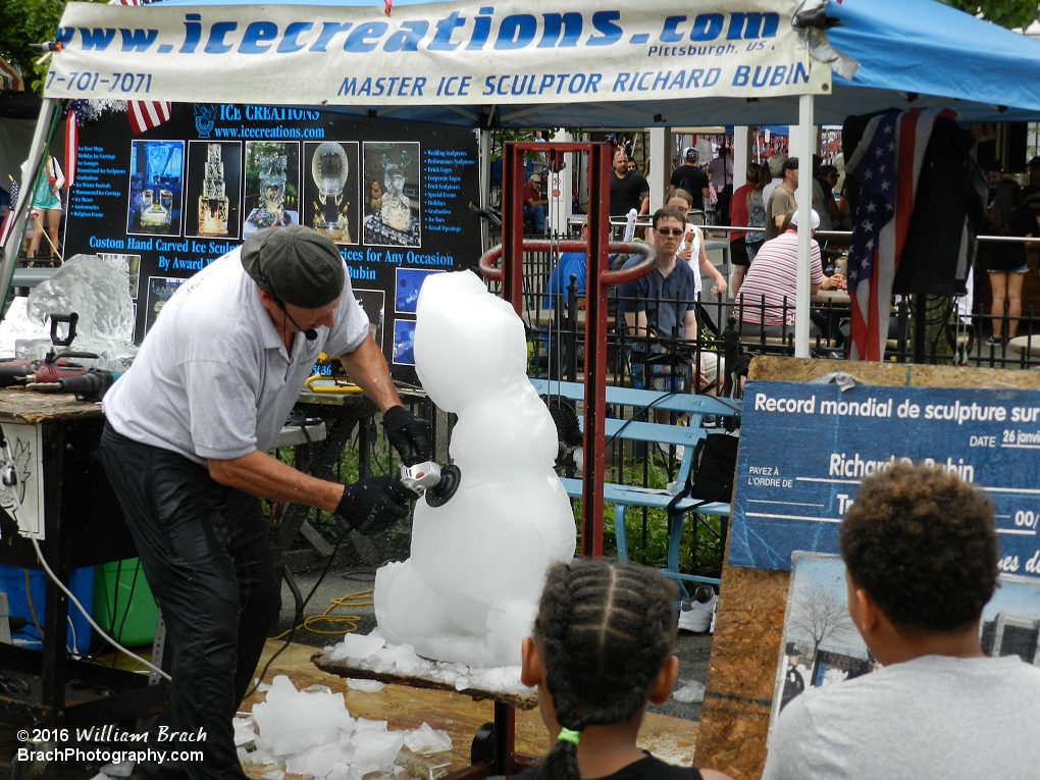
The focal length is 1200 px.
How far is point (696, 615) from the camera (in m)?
5.676
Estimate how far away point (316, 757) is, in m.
4.031
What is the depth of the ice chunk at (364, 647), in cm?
378.5
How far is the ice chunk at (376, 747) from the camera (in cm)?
406.2
